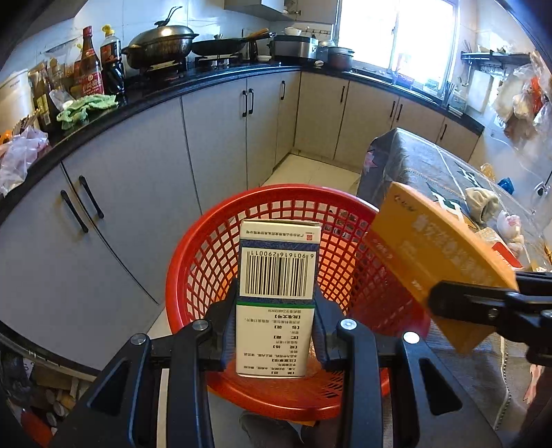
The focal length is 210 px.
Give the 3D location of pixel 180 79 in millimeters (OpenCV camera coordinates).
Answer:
(-304, -484, 505)

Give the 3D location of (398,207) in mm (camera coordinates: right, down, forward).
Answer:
(75, -12, 110)

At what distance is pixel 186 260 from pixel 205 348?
0.313 ft

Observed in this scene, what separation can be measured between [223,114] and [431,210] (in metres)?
0.815

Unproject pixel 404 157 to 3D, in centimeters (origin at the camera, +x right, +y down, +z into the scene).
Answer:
(24.1, -13.1, 31.8)

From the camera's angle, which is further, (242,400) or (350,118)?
(350,118)

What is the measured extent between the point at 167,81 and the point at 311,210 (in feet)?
2.181

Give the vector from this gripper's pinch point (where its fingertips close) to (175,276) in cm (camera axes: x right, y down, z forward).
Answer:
(-6.9, -0.1, 0.3)

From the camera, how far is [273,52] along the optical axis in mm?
1168

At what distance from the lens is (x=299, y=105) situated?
4.645 ft

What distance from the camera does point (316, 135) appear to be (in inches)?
60.65

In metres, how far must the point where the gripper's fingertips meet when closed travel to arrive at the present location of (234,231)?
0.099

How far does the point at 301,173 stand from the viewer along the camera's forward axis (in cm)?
154.7

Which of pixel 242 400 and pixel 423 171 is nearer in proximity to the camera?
pixel 242 400

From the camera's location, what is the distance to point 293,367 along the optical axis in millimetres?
83

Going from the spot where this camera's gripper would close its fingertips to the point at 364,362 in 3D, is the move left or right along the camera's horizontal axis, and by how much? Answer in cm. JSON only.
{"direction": "right", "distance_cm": 3.0}

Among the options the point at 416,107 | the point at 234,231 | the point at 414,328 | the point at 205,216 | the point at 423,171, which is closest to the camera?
the point at 414,328

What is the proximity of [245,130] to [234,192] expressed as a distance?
319 mm

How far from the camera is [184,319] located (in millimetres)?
114

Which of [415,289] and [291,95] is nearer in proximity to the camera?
[415,289]

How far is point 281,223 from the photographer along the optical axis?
8.7 centimetres

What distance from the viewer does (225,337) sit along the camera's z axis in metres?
0.071

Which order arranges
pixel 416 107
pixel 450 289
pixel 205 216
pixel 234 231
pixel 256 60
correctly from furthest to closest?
pixel 256 60
pixel 416 107
pixel 234 231
pixel 205 216
pixel 450 289

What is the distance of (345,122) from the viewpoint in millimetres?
1359

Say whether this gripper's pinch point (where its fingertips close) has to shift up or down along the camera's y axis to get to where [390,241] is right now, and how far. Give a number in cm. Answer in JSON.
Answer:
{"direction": "up", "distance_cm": 2.7}

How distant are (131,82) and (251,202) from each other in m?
0.898

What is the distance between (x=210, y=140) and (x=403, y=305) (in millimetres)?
779
